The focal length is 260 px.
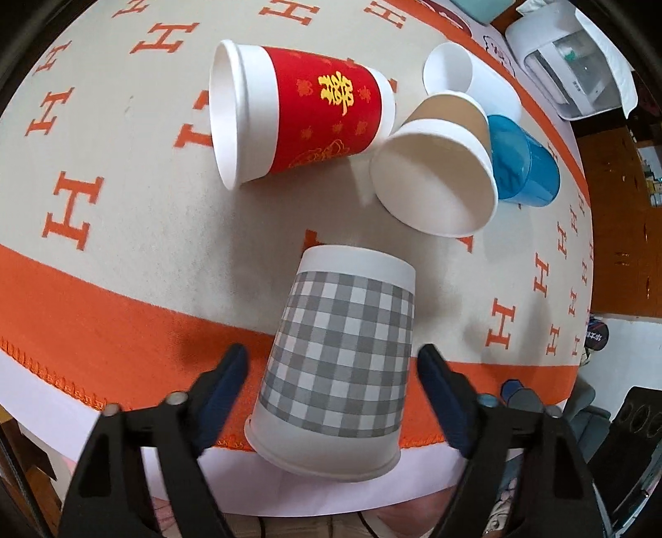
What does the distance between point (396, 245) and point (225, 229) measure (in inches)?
3.98

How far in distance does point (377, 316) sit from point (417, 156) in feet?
0.255

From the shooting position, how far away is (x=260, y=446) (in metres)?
0.078

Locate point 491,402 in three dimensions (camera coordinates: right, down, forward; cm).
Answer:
(5.4, 4.4, 6.5)

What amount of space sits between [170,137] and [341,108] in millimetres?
98

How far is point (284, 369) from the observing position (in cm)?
8.7

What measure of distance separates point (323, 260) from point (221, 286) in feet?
0.191

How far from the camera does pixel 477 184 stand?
10.4cm

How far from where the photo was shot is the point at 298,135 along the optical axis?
0.280ft

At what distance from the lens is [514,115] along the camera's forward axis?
0.509 ft

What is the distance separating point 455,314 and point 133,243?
21.4cm

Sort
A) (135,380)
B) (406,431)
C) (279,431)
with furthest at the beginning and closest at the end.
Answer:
(406,431) → (135,380) → (279,431)

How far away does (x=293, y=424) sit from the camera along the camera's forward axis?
0.076 m

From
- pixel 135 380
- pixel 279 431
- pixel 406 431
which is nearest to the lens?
pixel 279 431

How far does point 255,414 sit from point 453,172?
14.1 centimetres

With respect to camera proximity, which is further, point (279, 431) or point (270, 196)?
point (270, 196)

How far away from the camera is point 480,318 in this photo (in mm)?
185

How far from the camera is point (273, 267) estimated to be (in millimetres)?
131

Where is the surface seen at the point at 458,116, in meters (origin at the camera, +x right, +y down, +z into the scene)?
(0.067, -0.081, 0.105)

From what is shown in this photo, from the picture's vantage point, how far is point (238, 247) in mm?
125

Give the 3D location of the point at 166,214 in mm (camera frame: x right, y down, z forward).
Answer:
(-86, -29, 112)

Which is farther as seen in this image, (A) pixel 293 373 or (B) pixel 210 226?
(B) pixel 210 226

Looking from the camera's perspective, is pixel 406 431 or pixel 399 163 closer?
pixel 399 163
